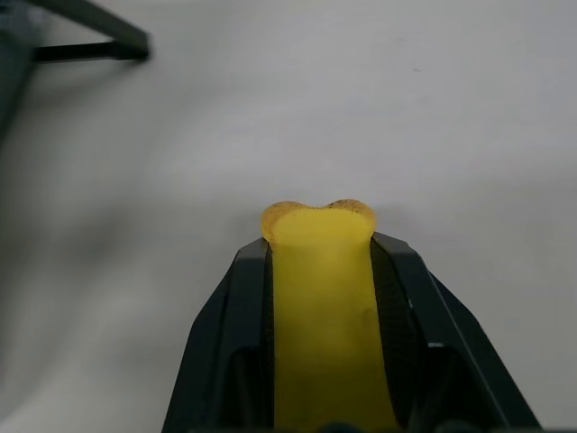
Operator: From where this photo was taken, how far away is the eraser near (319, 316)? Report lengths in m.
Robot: 0.086 m
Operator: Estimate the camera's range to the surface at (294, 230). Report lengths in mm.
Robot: 98 mm
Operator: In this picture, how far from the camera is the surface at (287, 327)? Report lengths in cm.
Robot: 8.4 cm
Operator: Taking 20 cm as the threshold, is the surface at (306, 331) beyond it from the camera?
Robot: no
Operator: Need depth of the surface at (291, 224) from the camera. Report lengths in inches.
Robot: 3.9 in
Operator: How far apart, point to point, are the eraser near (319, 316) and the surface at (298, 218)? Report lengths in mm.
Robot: 27 mm
